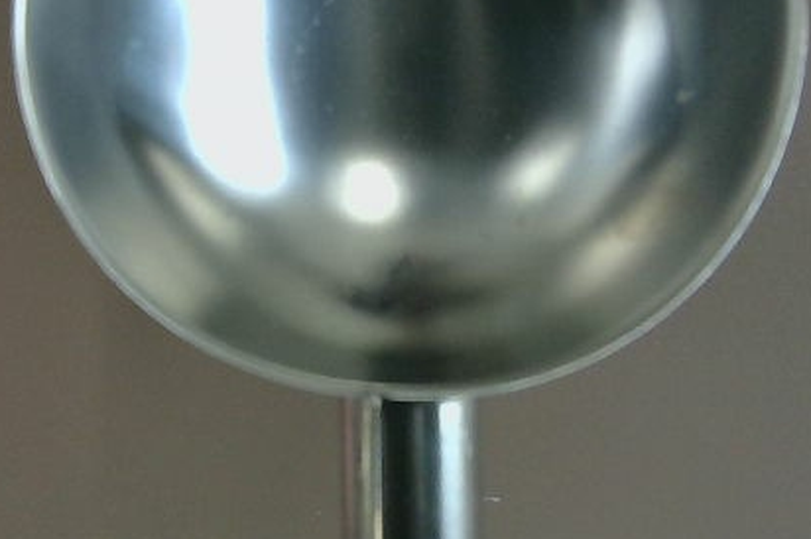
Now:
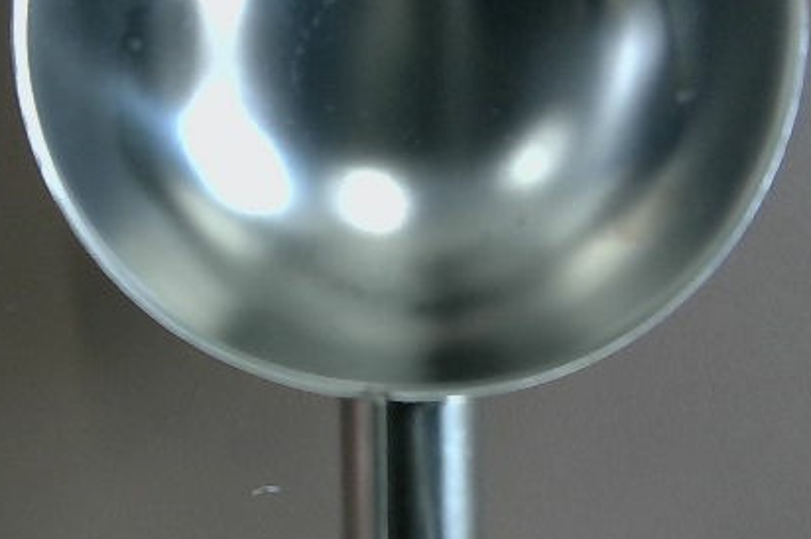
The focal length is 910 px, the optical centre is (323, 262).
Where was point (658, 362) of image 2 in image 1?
[787, 471]
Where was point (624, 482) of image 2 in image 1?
out of view
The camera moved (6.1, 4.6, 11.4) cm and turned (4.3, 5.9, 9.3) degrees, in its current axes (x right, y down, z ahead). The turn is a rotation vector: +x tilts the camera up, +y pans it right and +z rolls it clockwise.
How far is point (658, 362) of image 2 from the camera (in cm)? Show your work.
Match in image 1: (787, 471)
Lens distortion: small
Corrected for the turn = (787, 471) rotated by (-4.3, -5.9, -9.3) degrees = (713, 464)
Disparity in y = 464 - 362 = 102 px
Pixels from centre = 464 - 262 = 202 px
Depth = (focal length * move down - pixels from centre * move ahead) / disparity = (910 * 4.6 - 202 * 11.4) / 102 = (4186 - 2302.8) / 102 = 1883.2 / 102 = 18.5 cm
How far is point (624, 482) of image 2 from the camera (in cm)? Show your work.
Match in image 1: out of view, so can't triangulate
Estimated depth: about 19.6 cm
